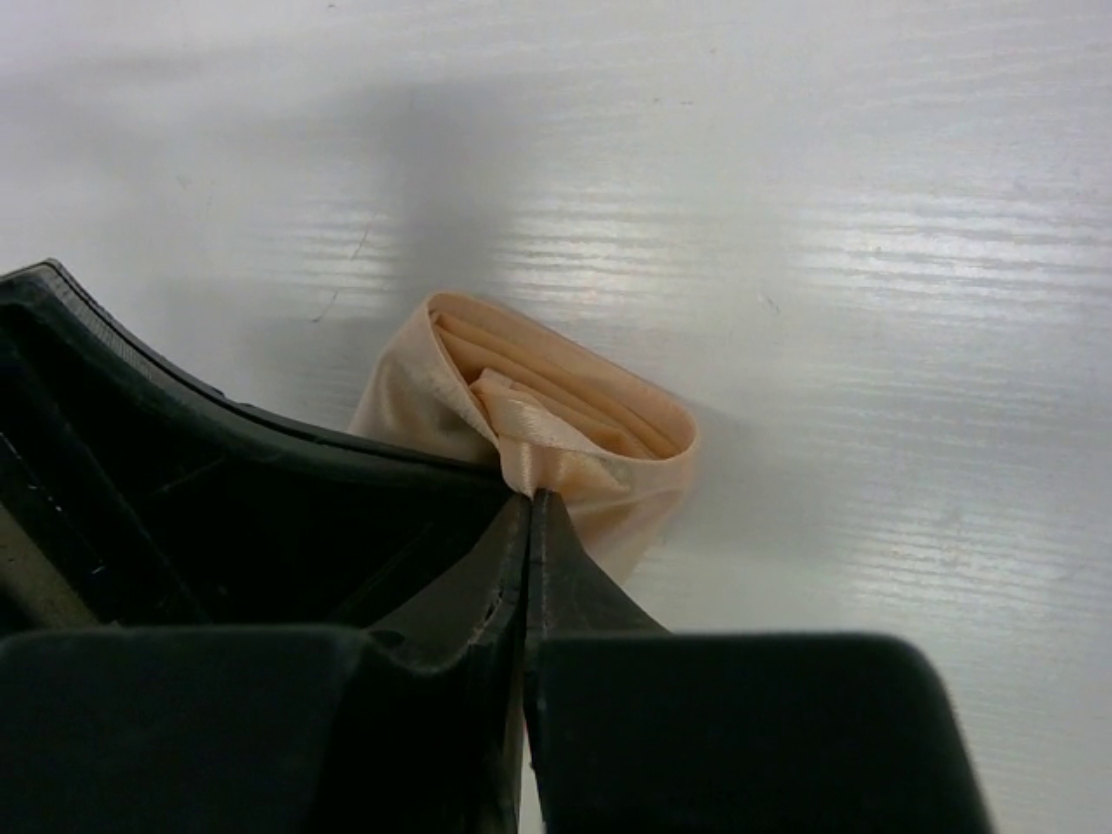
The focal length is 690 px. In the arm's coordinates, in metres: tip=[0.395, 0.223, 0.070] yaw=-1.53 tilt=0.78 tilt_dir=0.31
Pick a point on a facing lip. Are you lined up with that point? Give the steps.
Facing lip: pixel (522, 459)
Spot straight below the gripper: (579, 473)
Offset right in the picture ≈ -0.005 m
Offset up in the picture ≈ 0.010 m
Picture right, in the arm's axes = (cos(yaw), sin(yaw)) = (cos(-1.53), sin(-1.53)) = (0.041, -0.999)
Picture up, in the arm's axes = (-sin(yaw), cos(yaw)) = (0.999, 0.041)
Move = offset right × picture right + offset up × picture up = -0.005 × (0.041, -0.999) + 0.010 × (0.999, 0.041) = (0.010, 0.005) m
New position = tip + move = (0.395, 0.223) + (0.010, 0.005) = (0.405, 0.228) m
Length of the move = √(0.010² + 0.005²) = 0.011 m
Lined up (within 0.02 m)? 0.011 < 0.02, so yes
